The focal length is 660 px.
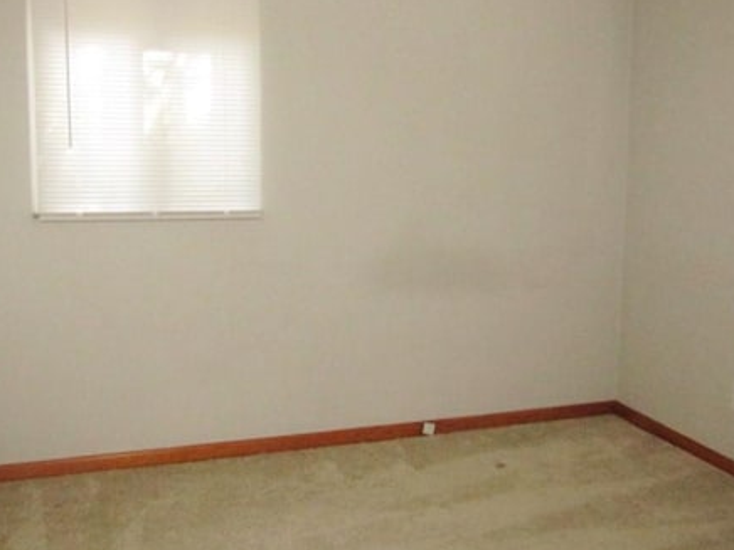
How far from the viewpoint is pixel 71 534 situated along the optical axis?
97.3 inches

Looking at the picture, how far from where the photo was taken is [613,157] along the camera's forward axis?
3.55 metres

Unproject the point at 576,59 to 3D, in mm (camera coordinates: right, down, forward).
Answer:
(1086, -1121, 3388)

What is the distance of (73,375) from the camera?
2872 mm

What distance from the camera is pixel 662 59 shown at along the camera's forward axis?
328 centimetres

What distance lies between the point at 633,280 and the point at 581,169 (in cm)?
67

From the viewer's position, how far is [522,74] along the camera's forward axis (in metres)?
3.31

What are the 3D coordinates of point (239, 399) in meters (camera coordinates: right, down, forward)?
(-0.60, 0.58, 3.11)

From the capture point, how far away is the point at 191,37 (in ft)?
9.13

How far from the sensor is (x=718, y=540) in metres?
2.53

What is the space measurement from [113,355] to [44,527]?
2.37 ft

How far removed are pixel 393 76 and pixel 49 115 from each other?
1.54 metres

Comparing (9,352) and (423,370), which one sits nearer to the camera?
(9,352)

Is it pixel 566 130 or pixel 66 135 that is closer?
pixel 66 135

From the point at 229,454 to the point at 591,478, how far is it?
5.36 ft

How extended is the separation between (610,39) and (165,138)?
2.34 meters

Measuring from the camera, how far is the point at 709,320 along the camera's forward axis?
3151 mm

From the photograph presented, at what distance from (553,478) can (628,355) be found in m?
1.03

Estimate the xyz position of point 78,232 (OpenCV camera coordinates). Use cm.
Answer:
(-124, -18, 278)

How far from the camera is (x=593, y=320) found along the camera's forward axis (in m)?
3.67

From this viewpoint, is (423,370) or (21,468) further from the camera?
(423,370)
